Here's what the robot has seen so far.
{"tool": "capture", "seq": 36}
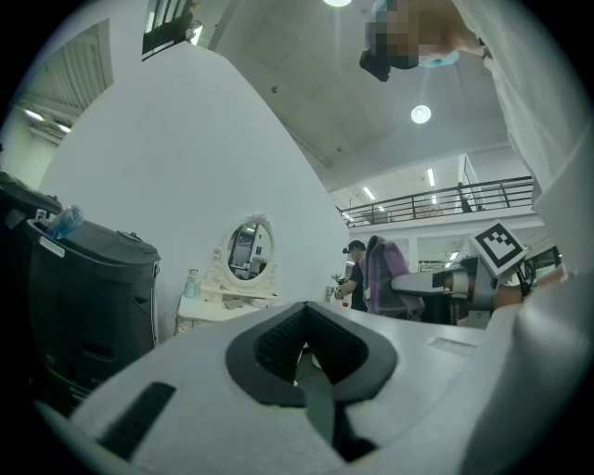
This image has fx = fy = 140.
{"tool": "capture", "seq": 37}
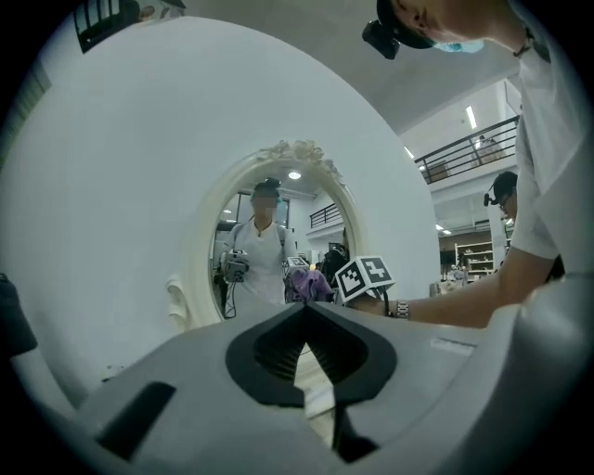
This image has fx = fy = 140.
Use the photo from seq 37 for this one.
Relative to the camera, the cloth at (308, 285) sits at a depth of 36 centimeters.
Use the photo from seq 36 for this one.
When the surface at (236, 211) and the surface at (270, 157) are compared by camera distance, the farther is the surface at (270, 157).
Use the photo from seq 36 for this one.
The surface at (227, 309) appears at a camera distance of 88 centimeters.
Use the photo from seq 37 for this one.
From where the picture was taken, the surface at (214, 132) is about 30 centimeters away.
